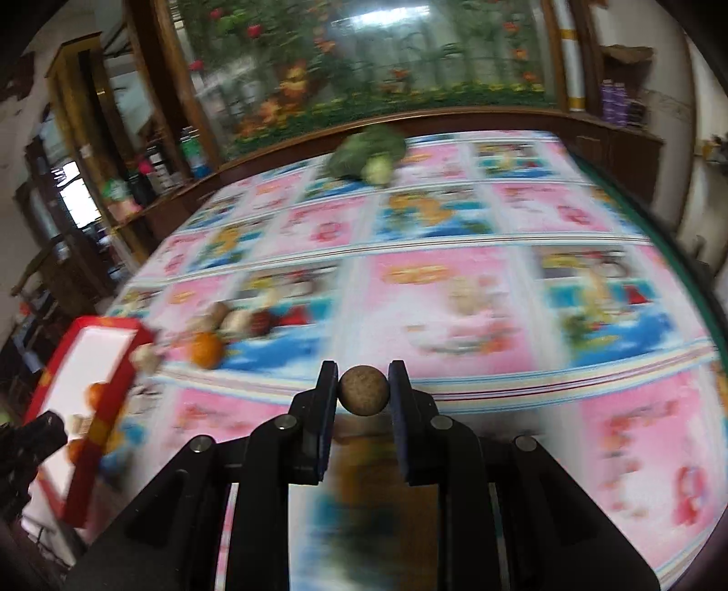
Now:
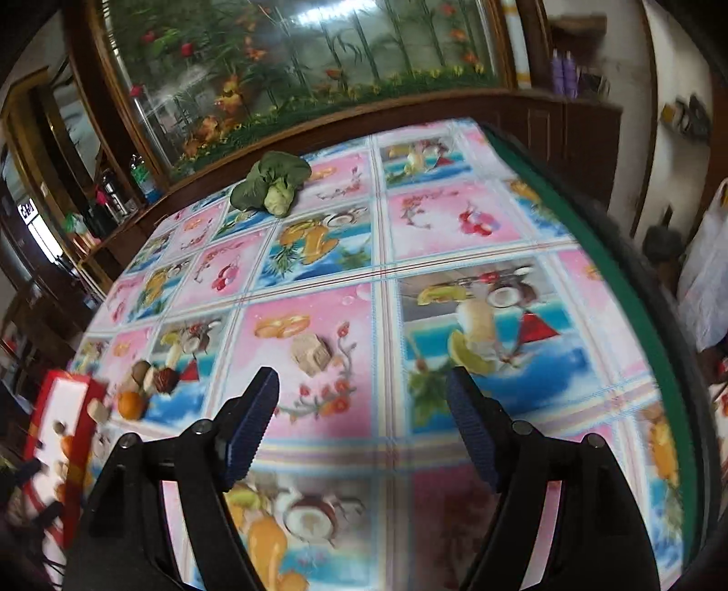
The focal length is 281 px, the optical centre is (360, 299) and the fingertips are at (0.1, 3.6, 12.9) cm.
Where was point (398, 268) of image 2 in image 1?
[518, 238]
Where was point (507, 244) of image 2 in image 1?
[600, 233]
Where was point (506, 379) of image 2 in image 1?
[622, 328]
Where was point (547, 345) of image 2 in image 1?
[644, 308]
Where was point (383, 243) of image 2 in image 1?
[498, 218]
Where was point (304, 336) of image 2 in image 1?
[444, 283]
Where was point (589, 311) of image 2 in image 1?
[666, 289]
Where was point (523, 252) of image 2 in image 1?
[614, 241]
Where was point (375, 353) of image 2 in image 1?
[520, 301]
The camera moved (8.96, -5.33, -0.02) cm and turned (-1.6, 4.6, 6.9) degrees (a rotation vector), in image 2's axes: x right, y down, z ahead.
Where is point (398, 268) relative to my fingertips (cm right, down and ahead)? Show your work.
Same point in image 1: (518, 238)
Lens distortion: too large to triangulate
Depth ≈ 23.7 cm
Right of the camera = (x − centre x) × depth ÷ focal length = (398 − 360) × 23.7 ÷ 281 = 3.2 cm
Down from the camera = (y − centre y) × depth ÷ focal length = (268 − 299) × 23.7 ÷ 281 = -2.6 cm
Offset = (right, down, depth) − fingertips = (3.2, -2.6, 23.7) − (0.1, 3.6, 12.9) = (3.1, -6.2, 10.8) cm
Is that point where the fingertips would close? no
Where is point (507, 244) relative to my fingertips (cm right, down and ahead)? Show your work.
Same point in image 1: (600, 233)
Lens distortion: too large to triangulate
Depth ≈ 22.2 cm
Right of the camera ≈ 13.0 cm
Down from the camera ≈ -4.9 cm
Offset = (right, down, depth) − fingertips = (13.0, -4.9, 22.2) − (0.1, 3.6, 12.9) = (12.9, -8.5, 9.3) cm
Is that point where the fingertips would close? no
